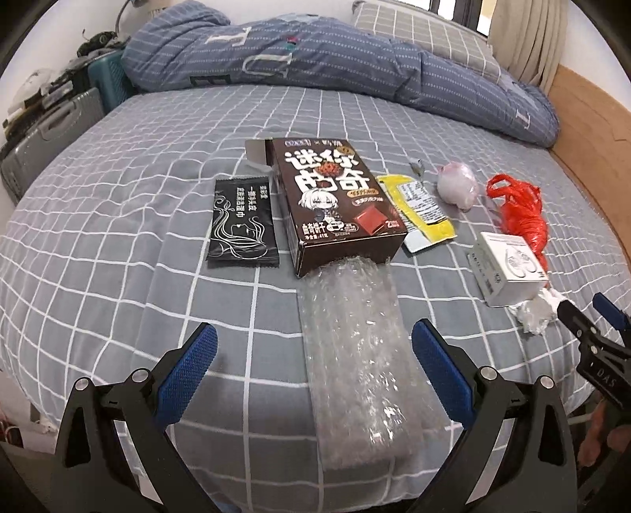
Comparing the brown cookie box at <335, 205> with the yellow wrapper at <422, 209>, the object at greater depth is the yellow wrapper.
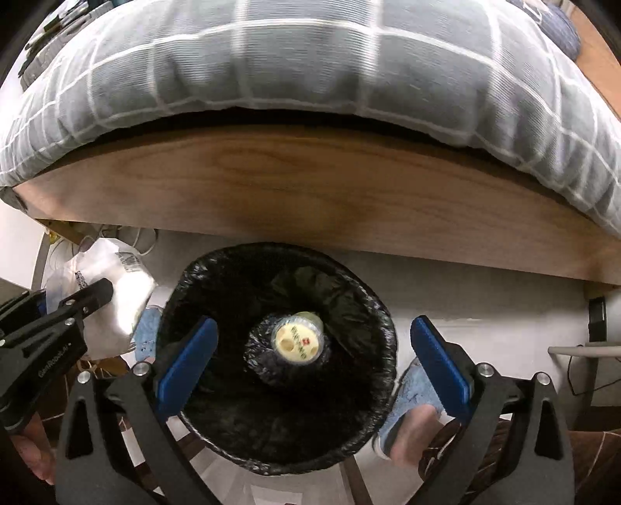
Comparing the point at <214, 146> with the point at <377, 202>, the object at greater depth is the point at <377, 202>.
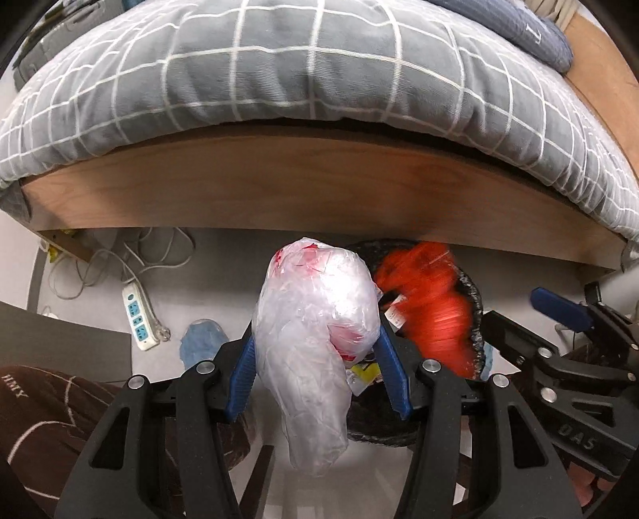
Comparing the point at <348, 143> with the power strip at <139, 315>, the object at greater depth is the power strip at <139, 315>.
